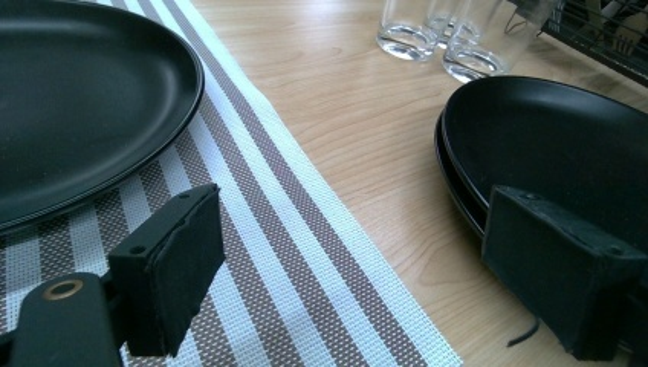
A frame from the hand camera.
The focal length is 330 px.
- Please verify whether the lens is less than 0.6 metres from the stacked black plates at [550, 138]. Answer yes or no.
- yes
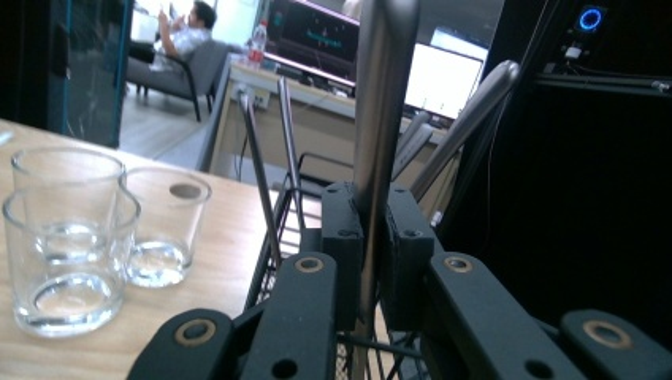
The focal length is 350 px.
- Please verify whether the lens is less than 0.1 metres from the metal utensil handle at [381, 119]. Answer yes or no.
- yes
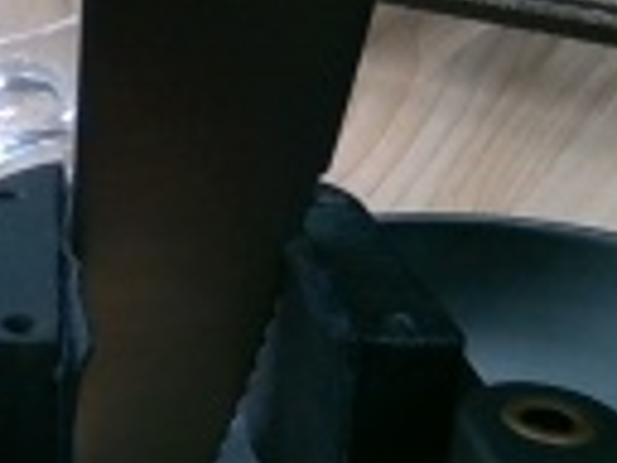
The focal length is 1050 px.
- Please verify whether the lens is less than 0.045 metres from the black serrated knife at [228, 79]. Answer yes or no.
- no
